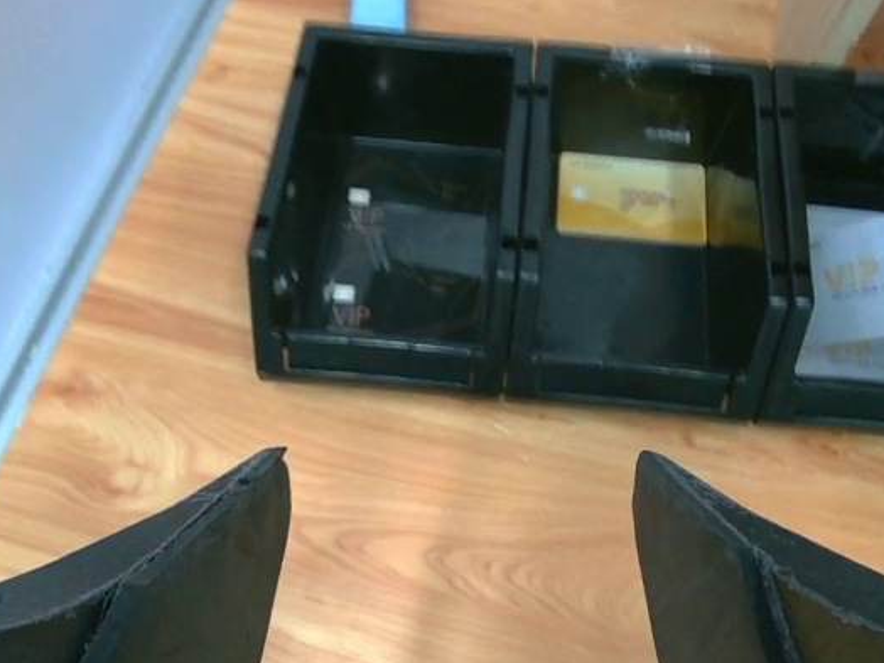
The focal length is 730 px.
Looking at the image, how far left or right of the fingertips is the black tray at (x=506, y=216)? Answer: 1.9 cm to the right.
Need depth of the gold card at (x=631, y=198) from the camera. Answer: 42.4 cm.
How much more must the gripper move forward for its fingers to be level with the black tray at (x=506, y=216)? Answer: 18.5 cm.
